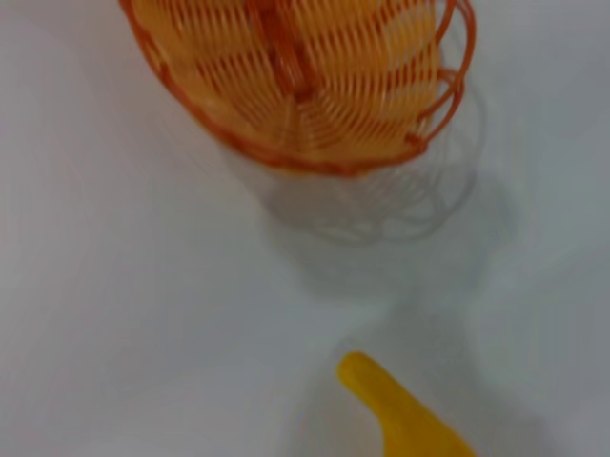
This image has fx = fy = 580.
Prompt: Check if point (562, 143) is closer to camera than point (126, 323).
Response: No.

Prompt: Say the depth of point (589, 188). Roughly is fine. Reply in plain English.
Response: The camera sees point (589, 188) at a depth of 10 inches.

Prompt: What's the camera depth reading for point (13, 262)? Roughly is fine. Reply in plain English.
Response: Point (13, 262) is at a depth of 8 inches.

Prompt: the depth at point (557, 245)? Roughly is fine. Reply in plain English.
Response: The distance between the lens and point (557, 245) is 9 inches.

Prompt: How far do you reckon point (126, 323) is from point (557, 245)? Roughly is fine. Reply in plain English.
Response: Measured point to point, point (126, 323) and point (557, 245) are 7 inches apart.

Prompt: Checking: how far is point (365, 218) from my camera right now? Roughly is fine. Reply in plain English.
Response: The distance from the camera to point (365, 218) comes out to 9 inches.

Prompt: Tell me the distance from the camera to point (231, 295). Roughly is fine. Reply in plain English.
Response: Along the camera's viewing axis, point (231, 295) is 8 inches out.

